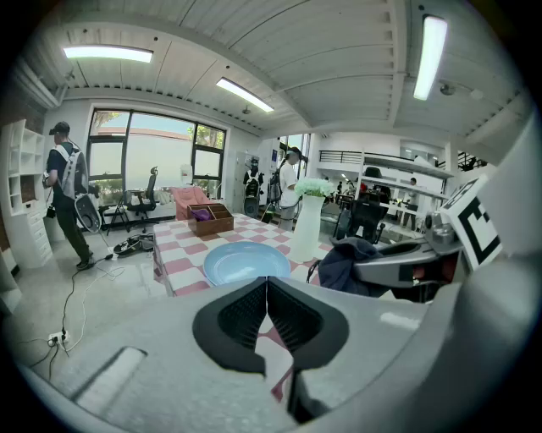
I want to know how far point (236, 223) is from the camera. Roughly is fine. About 76 centimeters from the camera.
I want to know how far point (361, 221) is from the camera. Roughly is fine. About 171 centimeters from the camera.
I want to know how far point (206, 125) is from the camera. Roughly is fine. About 296 centimeters from the camera.
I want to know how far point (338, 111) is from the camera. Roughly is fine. About 212 centimeters from the camera.
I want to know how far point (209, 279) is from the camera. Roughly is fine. About 28 centimeters from the camera.
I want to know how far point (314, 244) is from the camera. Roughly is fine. About 44 centimeters from the camera.
